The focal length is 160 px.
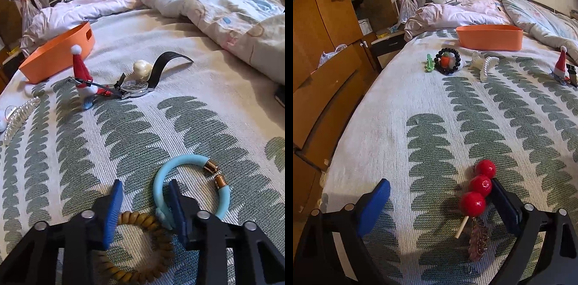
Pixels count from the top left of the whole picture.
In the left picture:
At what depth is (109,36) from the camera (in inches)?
15.14

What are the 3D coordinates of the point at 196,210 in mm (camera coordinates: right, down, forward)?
(28, 36, 78)

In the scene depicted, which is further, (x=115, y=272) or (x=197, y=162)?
(x=197, y=162)

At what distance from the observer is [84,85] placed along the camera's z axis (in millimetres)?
184

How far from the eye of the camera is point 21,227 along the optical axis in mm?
129

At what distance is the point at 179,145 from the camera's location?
0.136m

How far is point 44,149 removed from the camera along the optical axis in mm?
184

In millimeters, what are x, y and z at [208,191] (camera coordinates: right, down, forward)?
(50, 37, 113)

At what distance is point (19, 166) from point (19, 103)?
0.666ft

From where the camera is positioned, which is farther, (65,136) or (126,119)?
(65,136)

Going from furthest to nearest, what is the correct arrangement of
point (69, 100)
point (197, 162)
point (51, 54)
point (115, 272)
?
point (51, 54) > point (69, 100) > point (197, 162) > point (115, 272)

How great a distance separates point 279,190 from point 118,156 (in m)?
0.147

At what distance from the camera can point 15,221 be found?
135 mm

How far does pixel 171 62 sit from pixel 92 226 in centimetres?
24.3

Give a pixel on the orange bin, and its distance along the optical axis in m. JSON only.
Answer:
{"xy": [58, 54], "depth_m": 0.273}

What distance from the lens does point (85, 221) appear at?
0.068 metres

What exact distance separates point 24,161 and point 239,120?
0.273 meters

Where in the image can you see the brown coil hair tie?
[144, 250]

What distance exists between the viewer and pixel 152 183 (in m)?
0.121

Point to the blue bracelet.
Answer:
(189, 182)
